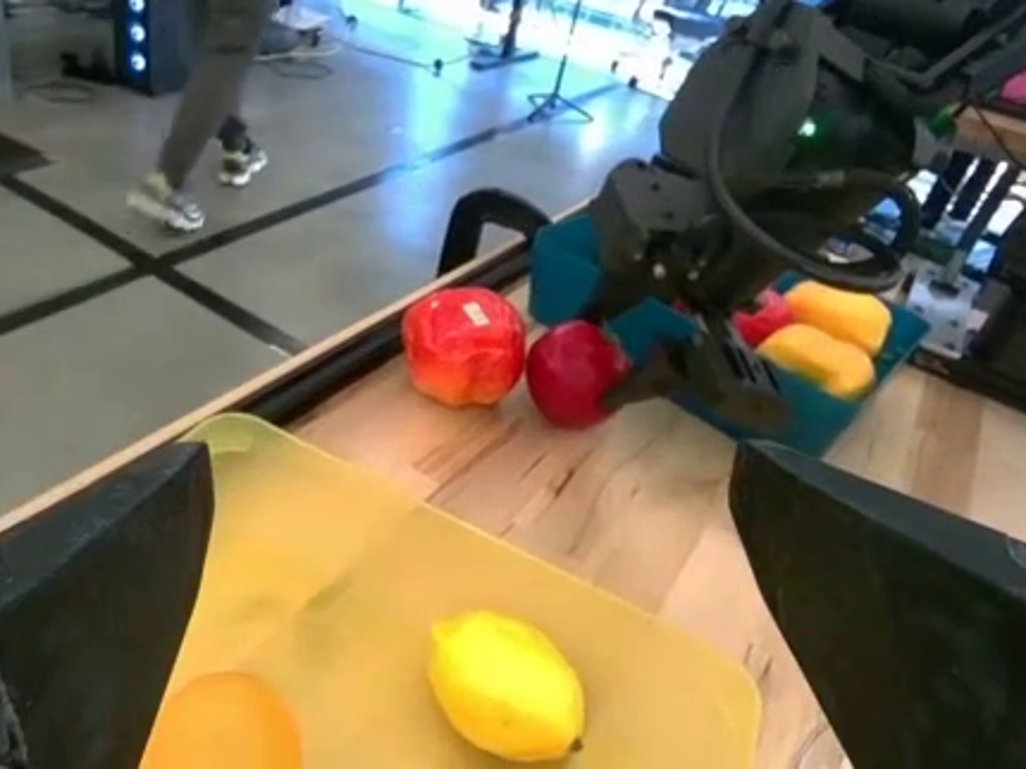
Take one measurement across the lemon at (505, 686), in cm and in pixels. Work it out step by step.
True span: about 5.8 cm
Edge pixels: (433, 686), (581, 686)
Span in pixels = 581 - 433 = 148 px
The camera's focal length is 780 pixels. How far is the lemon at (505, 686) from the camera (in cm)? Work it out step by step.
Distance from the camera = focal length * true span / span in pixels = 780 * 5.8 / 148 = 30.6 cm
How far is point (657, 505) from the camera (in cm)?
45.8
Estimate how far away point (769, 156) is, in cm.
32.0
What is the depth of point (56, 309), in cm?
194.9
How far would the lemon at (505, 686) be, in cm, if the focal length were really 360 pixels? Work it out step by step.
Distance from the camera = focal length * true span / span in pixels = 360 * 5.8 / 148 = 14.1 cm
